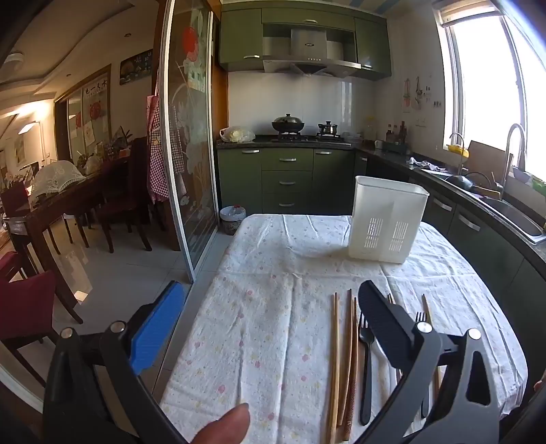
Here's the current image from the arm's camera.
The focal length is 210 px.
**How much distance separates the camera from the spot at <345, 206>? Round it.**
206 cm

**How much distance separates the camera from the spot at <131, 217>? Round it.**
152 cm

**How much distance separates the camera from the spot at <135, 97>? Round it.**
196 cm

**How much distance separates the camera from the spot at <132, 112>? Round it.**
205 cm

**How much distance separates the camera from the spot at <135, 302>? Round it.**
113 cm

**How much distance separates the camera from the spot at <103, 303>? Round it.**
107 cm

